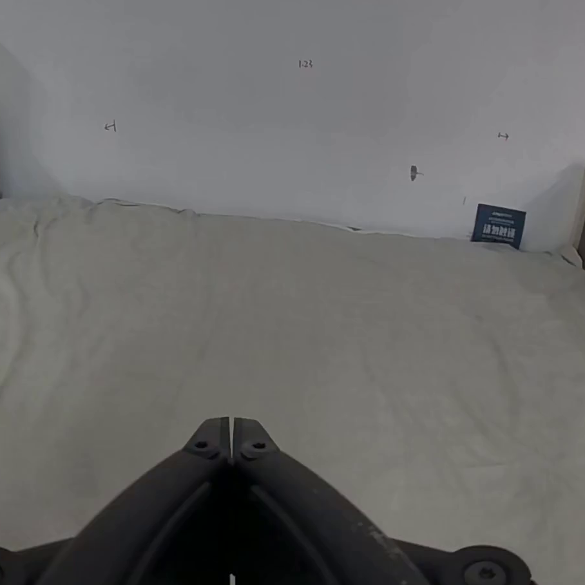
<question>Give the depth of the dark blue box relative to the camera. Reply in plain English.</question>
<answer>Looks like 95 cm.</answer>
